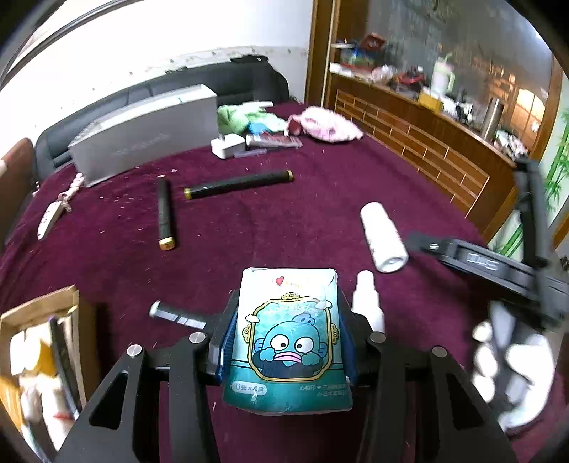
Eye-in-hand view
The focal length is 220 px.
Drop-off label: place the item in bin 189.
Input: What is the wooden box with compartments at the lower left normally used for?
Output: It is used for holding and organizing small items.
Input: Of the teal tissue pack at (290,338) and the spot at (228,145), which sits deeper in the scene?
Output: The spot at (228,145)
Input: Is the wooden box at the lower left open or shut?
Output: Open
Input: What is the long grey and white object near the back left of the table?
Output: A box
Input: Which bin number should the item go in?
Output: Bin 189
